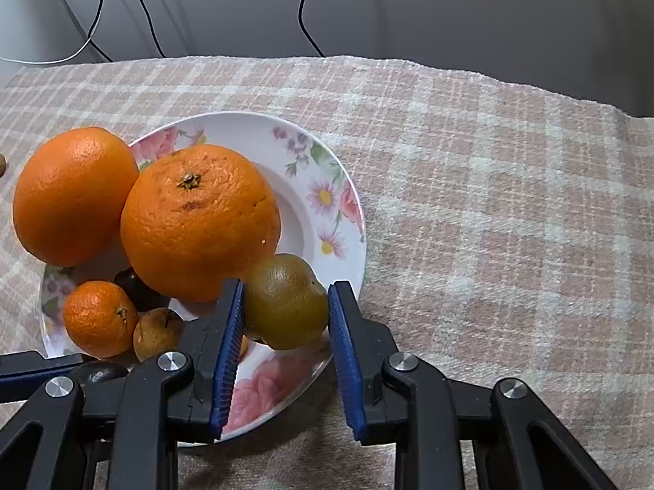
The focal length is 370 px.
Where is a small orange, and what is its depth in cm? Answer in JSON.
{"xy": [200, 217], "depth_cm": 14.1}
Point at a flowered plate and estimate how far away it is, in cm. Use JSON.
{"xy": [321, 211], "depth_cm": 17.0}
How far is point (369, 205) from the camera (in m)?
0.194
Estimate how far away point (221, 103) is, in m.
0.271
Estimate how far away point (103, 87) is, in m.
0.340
